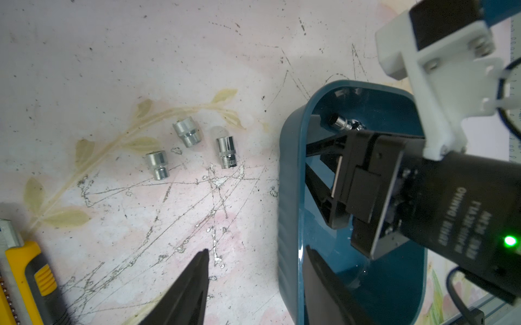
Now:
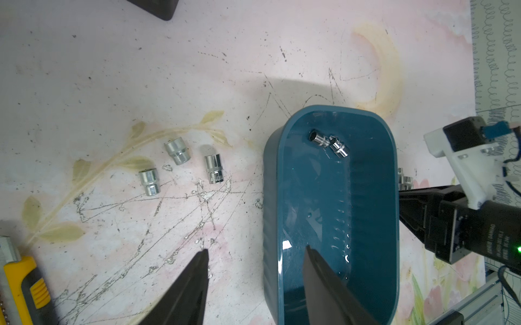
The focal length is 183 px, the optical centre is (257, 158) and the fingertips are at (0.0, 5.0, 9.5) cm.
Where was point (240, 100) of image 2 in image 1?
[255, 77]
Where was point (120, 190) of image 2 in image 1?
[127, 174]
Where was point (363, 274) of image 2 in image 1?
[384, 267]
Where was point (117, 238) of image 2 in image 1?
[125, 224]
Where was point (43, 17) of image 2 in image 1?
out of view
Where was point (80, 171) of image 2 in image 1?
[83, 151]
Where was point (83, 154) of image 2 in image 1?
[86, 134]
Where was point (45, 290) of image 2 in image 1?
[51, 277]
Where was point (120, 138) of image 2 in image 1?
[125, 117]
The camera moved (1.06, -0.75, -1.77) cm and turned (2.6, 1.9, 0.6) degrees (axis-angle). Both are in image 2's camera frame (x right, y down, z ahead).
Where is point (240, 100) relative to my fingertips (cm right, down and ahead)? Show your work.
In image 1: (255, 77)
Lens distortion: small, but non-square pixels can throw off triangulation
Depth by eye ≈ 22.2 cm
Right of the camera ≈ -2.0 cm
Down from the camera ≈ -6.6 cm
Offset = (right, down, depth) - fingertips = (-2.0, -6.6, 22.2) - (0.0, 5.0, 9.5) = (-2.0, -11.6, 12.7) cm
Between the fingers? no
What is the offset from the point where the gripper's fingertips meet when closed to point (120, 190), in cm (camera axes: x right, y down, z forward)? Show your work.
In image 1: (127, 174)
Lens distortion: small
With the camera's turn undone = (127, 174) rotated by (-2.6, -1.9, -0.6) degrees = (117, 184)
Disparity in y = 184 - 190 = -6 px, too small to triangulate
Depth by eye ≈ 17.6 cm
Right of the camera ≈ -13.1 cm
Down from the camera ≈ 2.9 cm
Offset = (right, down, depth) - fingertips = (-13.1, 2.9, 17.6) - (0.0, 5.0, 9.5) = (-13.1, -2.1, 8.1) cm
Between the fingers? no
